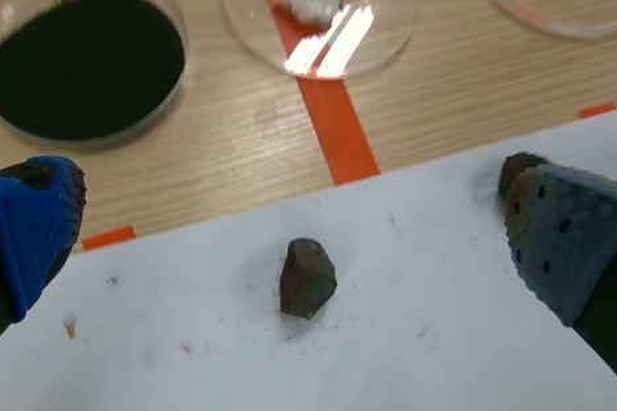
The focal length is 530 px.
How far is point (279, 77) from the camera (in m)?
0.23
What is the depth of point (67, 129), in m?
0.21
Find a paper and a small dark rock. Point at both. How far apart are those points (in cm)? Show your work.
Paper: pixel (245, 395), depth ~ 18.5 cm
Small dark rock: pixel (308, 278), depth ~ 17.9 cm
Offset in the image plane ~ 4.8 cm
Depth offset = 18.5 - 17.9 = 0.6 cm
Distance = sqrt(offset in the image plane**2 + depth offset**2) = sqrt(4.8**2 + 0.6**2) = 4.8 cm
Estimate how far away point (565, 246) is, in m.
0.09
